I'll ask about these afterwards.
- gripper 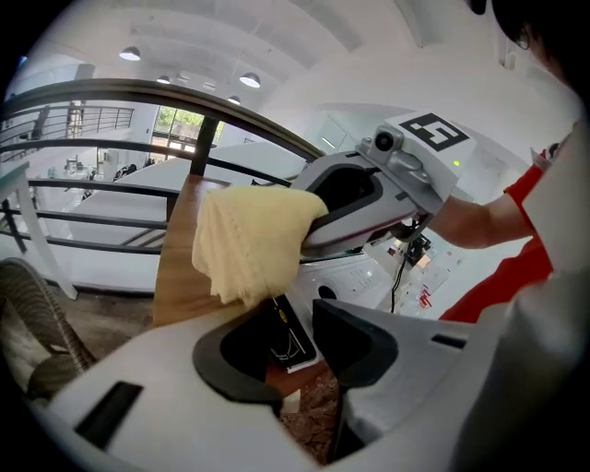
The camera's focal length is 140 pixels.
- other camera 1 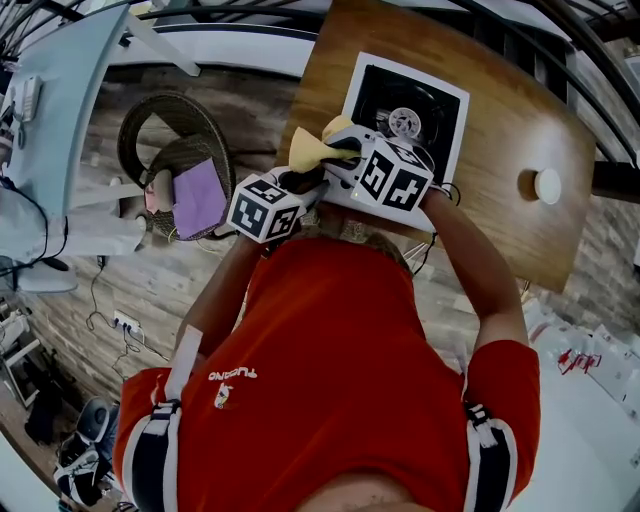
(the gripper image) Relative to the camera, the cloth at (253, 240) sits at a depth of 8 cm.
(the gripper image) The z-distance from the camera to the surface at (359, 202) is 11 cm.
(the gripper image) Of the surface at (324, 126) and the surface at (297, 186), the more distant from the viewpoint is the surface at (324, 126).
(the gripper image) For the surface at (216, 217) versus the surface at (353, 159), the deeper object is the surface at (353, 159).
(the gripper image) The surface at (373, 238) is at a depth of 12 cm.
